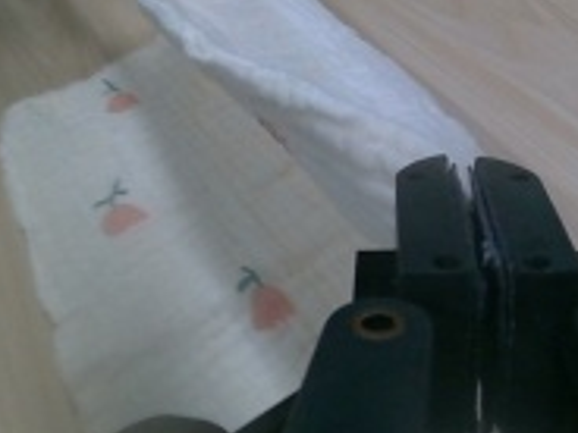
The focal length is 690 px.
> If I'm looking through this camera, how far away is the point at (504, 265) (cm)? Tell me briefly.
The depth of the point at (504, 265) is 7.7cm.
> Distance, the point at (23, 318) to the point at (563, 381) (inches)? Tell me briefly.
Measured in 3D, the distance from the point at (23, 318) to the point at (563, 381) is 9.1in.
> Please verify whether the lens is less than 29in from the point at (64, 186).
yes
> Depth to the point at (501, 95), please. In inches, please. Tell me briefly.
In camera coordinates, the point at (501, 95) has a depth of 10.2in.
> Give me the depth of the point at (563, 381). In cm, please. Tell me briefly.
From the viewpoint of this photo, the point at (563, 381) is 7.1cm away.
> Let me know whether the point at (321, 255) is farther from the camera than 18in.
no
